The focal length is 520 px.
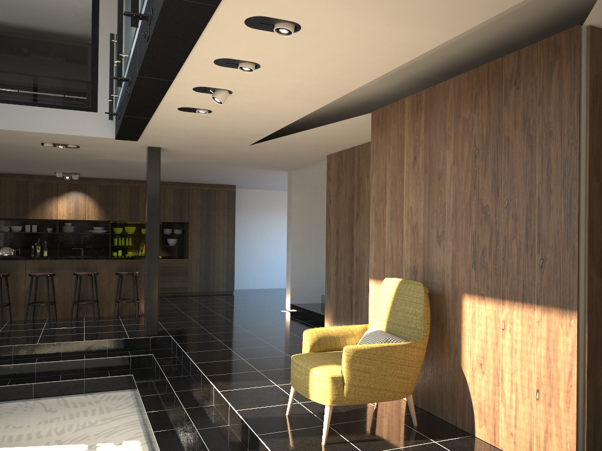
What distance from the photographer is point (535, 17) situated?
3.69 metres

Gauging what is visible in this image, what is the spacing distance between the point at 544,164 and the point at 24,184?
10868 millimetres

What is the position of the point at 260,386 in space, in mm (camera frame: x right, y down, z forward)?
(-390, 1468, 4981)

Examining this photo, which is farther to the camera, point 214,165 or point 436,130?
point 214,165

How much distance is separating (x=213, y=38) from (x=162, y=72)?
0.83m

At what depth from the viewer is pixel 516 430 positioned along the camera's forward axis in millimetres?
3421

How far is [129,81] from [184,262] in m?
8.10

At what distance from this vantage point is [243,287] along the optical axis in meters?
13.9

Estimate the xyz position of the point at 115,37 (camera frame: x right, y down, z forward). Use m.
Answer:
(-2.15, -2.26, 6.05)

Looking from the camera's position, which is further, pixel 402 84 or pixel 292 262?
pixel 292 262

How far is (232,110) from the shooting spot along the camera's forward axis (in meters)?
5.24

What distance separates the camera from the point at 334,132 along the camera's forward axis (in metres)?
6.26

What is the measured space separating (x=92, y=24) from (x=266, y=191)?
7.76 meters

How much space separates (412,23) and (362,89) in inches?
99.2

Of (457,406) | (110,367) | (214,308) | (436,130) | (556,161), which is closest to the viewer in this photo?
(556,161)

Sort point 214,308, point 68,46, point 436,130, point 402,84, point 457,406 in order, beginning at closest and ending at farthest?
point 457,406, point 436,130, point 402,84, point 214,308, point 68,46

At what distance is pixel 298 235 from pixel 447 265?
5.98 metres

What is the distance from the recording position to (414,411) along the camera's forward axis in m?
3.98

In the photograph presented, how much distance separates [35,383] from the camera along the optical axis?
6.23 meters

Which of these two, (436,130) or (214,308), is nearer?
(436,130)

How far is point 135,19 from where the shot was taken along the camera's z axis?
3364mm

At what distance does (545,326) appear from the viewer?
3.22 meters

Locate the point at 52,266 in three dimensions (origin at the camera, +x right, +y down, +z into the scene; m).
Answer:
(-4.18, 0.57, 8.75)
